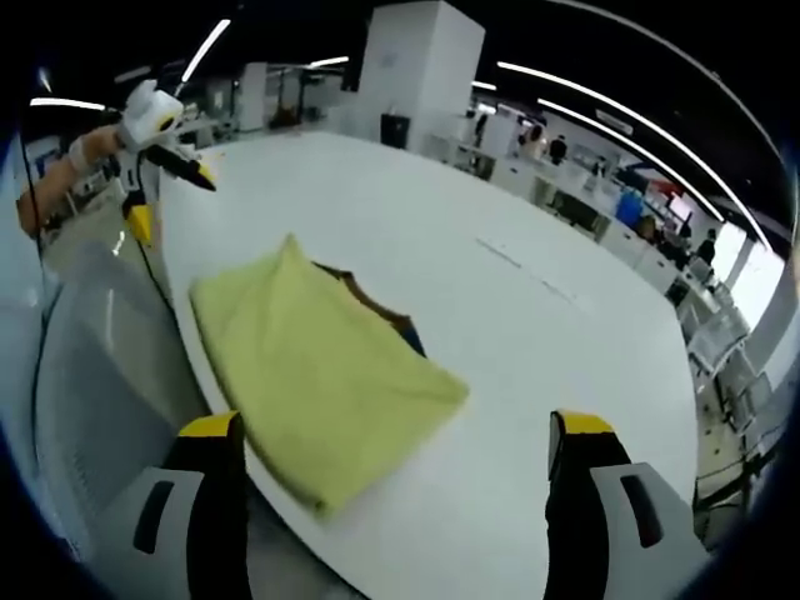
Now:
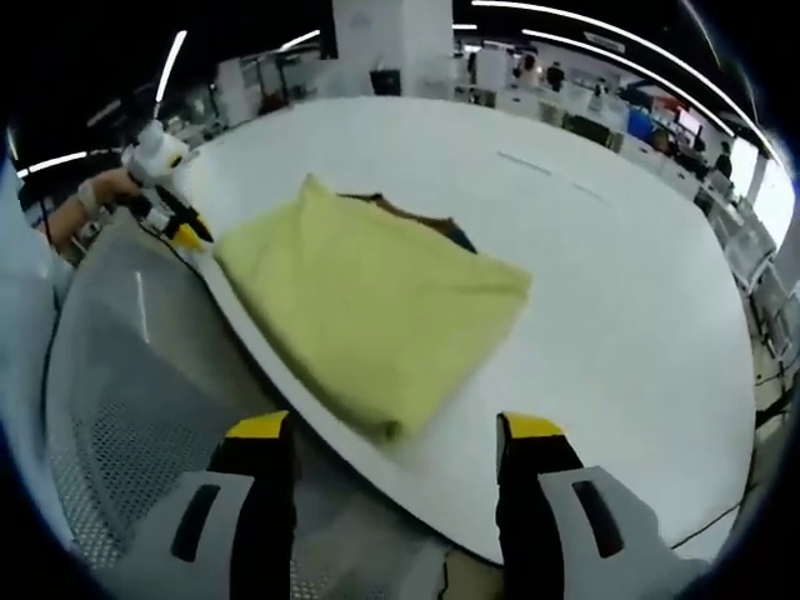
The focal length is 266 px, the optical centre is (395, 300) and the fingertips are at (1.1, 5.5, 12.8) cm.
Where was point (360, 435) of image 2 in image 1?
[294, 499]
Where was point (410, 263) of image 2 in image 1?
[361, 357]
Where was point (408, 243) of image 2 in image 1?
[363, 335]
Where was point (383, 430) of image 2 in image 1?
[313, 500]
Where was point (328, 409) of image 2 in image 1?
[268, 471]
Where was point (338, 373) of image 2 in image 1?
[280, 444]
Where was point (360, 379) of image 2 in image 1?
[298, 454]
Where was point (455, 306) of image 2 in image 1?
[392, 408]
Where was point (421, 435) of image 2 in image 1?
[345, 510]
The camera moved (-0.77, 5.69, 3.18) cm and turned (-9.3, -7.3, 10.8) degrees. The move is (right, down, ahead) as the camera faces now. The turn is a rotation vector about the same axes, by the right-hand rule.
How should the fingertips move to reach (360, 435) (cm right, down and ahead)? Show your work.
Match in image 1: (294, 499)
Lens distortion: too large to triangulate
Depth by eye ≈ 16.9 cm
Right of the camera ≈ -2.4 cm
Down from the camera ≈ 9.6 cm
From the fingertips = (right, down, depth) − fingertips = (-2.4, 9.6, 16.9) − (1.1, 5.5, 12.8) = (-3.5, 4.1, 4.1) cm
Is that point where the fingertips would close? no
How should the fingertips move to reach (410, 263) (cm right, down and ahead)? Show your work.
Match in image 1: (361, 357)
Lens distortion: small
With the camera's turn undone = (361, 357) rotated by (9.3, 7.3, -10.8) degrees = (402, 315)
Parallax in y = 315 − 263 = 52 px
Pixels from centre = 315 − 300 = 15 px
Depth = (focal length × move down − pixels from centre × move ahead) / parallax = (266 × 5.69 − 15 × 3.18) / 52 = (1513.54 − 47.7) / 52 = 1465.84 / 52 = 28.2 cm
Right of the camera = (x − centre x) × depth / focal length = (410 − 395) × 28.2 / 266 = 1.6 cm
Down from the camera = (y − centre y) × depth / focal length = (263 − 300) × 28.2 / 266 = -3.9 cm
From the fingertips = (right, down, depth) − fingertips = (1.6, -3.9, 28.2) − (1.1, 5.5, 12.8) = (0.5, -9.4, 15.4) cm
Is that point where the fingertips would close? no
